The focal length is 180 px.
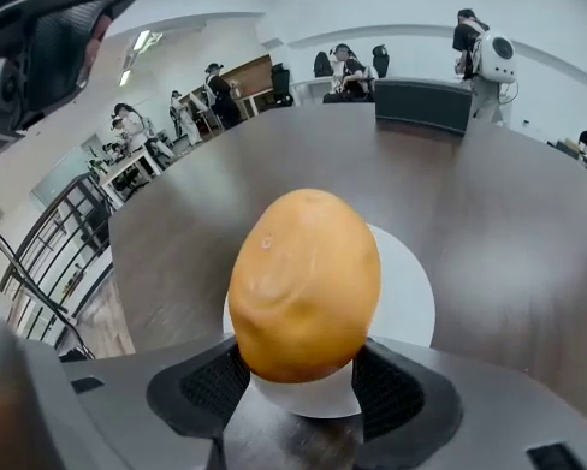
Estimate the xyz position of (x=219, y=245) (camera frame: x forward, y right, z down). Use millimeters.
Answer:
(221, -93, 13)

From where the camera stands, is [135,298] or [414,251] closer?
[414,251]

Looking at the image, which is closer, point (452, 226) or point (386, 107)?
point (452, 226)

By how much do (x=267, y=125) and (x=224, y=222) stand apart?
517mm

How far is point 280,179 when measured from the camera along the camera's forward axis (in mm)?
297

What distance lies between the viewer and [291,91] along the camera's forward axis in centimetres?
310.4

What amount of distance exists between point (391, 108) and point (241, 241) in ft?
1.565

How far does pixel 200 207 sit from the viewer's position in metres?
0.307

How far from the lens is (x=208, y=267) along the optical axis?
201 mm

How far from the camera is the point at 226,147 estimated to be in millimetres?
538

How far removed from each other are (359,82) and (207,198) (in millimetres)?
2996

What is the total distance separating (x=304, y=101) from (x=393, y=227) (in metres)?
4.305

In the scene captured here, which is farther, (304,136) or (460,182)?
(304,136)

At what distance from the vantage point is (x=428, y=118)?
32.7 cm

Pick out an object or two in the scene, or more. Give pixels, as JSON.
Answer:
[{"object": "orange food", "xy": [304, 281]}, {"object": "plate", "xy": [408, 296]}]

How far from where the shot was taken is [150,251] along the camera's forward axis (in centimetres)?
26.0

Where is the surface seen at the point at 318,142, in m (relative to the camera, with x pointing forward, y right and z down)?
(0.375, 0.052, -0.203)

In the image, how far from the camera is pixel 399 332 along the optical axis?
107 mm
